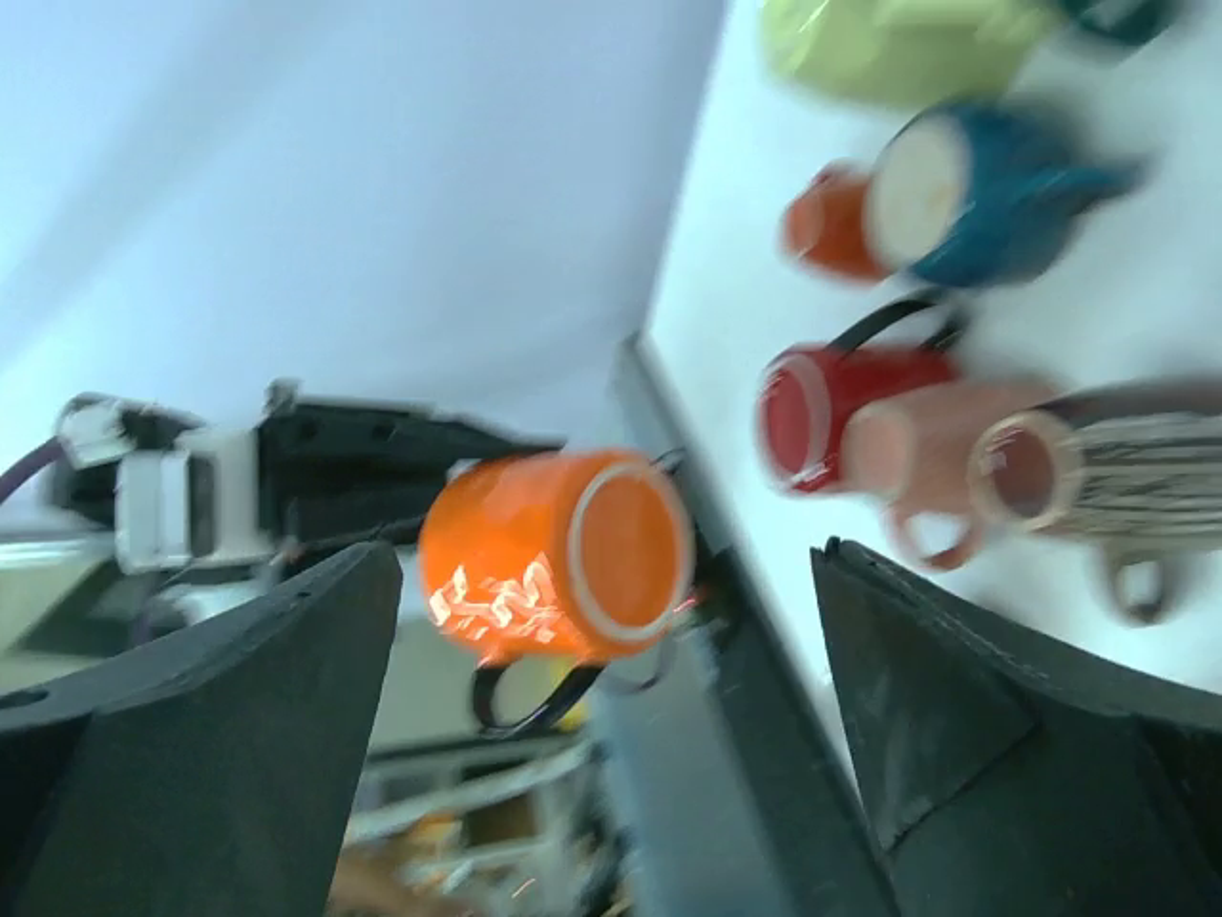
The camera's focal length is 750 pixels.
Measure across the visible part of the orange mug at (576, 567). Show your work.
Physical span ≈ 11.6 cm
Edge pixels: (440, 629), (687, 517)
Span in pixels = sqrt((687 - 440)^2 + (629 - 517)^2) = 271 px
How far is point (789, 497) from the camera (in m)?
0.557
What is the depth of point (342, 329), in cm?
81.3
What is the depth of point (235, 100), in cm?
63.5
